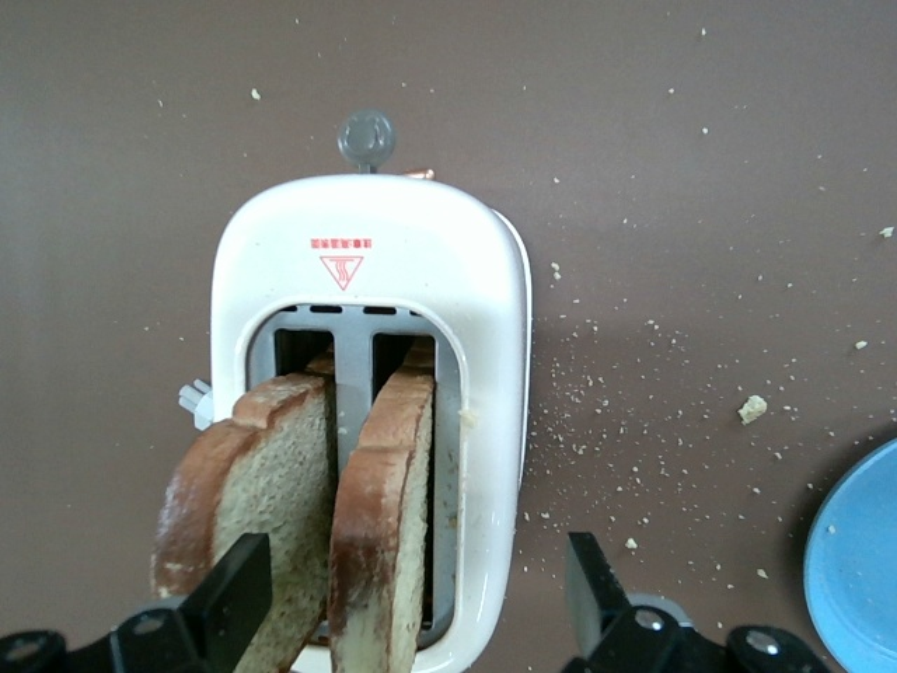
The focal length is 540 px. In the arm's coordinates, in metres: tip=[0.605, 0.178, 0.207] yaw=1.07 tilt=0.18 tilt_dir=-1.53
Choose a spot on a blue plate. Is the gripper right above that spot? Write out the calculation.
Blue plate: at (851, 546)
Spot straight below the gripper: (421, 543)
Offset right in the picture ~ 0.235 m
Offset up in the picture ~ -0.107 m
Picture right, in the arm's axes = (cos(yaw), sin(yaw)) = (cos(1.07), sin(1.07)) = (0.480, 0.877)
Picture up, in the arm's axes = (-sin(yaw), cos(yaw)) = (-0.877, 0.480)
Move = offset right * picture right + offset up * picture up = 0.235 * (0.480, 0.877) + (-0.107) * (-0.877, 0.480) = (0.207, 0.155) m
New position = tip + move = (0.605, 0.178) + (0.207, 0.155) = (0.812, 0.333) m
Length of the move = sqrt(0.207**2 + 0.155**2) = 0.259 m
Lined up (within 0.02 m)? 0.259 >= 0.02, so no
